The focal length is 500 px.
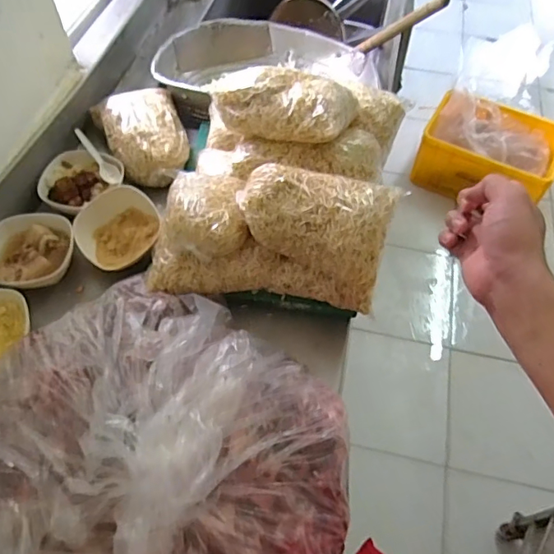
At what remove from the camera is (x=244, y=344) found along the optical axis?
599mm

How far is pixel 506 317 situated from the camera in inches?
16.31

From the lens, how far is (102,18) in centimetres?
103.0

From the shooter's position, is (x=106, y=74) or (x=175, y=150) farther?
(x=106, y=74)

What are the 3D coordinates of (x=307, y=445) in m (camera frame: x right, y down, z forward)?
(0.038, 0.214, 0.639)

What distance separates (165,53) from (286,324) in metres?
0.71

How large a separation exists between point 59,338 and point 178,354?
180 millimetres

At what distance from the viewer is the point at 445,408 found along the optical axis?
160.0 centimetres

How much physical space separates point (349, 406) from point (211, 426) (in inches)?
51.94

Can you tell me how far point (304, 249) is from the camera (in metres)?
0.69

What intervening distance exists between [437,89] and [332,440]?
2.07 m

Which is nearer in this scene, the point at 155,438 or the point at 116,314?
the point at 155,438

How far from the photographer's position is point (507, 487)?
140.0 centimetres

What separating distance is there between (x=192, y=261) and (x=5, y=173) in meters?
0.36

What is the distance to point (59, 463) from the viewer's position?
53.2 cm

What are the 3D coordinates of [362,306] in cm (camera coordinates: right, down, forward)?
(12.6, 4.3, 73.9)

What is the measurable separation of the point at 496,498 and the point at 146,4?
5.177ft

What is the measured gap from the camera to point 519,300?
1.325 feet

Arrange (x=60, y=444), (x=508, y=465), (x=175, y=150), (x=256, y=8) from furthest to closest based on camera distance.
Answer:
(x=256, y=8) > (x=508, y=465) > (x=175, y=150) > (x=60, y=444)

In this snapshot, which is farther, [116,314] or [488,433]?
[488,433]

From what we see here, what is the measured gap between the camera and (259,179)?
2.278 ft

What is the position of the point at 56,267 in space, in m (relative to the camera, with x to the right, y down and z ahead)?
(-0.354, -0.015, 0.803)

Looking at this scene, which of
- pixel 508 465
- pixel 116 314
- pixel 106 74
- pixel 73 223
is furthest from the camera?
pixel 508 465
